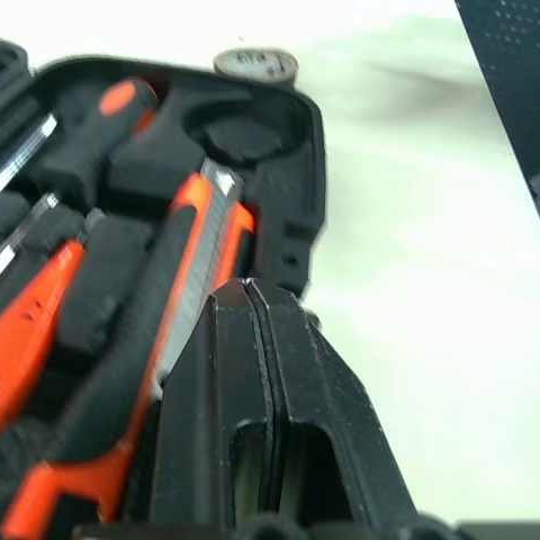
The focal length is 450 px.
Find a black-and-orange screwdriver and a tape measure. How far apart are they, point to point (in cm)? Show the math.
Black-and-orange screwdriver: pixel (86, 466), depth ≈ 9.0 cm
Tape measure: pixel (270, 66), depth ≈ 26.2 cm
Gap across the image ≈ 17.3 cm
Depth gap = 26.2 − 9.0 = 17.2 cm
Total distance = √(gap across the image² + depth gap²) = √(17.3² + 17.2²) = 24.4 cm
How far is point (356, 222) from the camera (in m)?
0.190
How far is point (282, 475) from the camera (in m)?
0.060
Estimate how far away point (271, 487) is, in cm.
6.1
